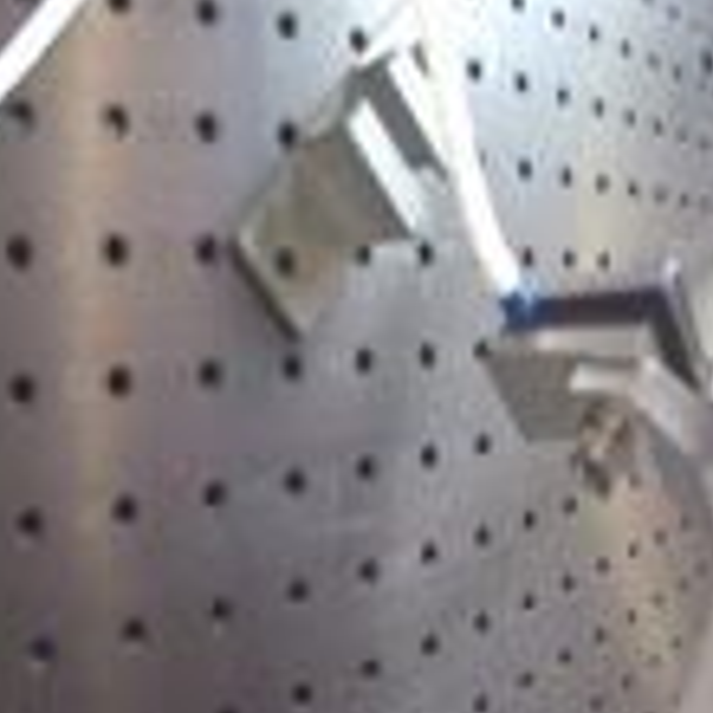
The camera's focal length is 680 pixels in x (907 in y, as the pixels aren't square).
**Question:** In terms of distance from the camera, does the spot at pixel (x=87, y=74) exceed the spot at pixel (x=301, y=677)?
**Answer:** No.

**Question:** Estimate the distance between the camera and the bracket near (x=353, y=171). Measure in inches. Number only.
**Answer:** 6.8

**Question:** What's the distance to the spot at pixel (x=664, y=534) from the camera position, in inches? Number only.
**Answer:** 12.1

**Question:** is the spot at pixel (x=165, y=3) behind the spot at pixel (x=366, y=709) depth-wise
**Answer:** No.

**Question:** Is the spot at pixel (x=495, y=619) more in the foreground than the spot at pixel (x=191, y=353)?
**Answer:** No.

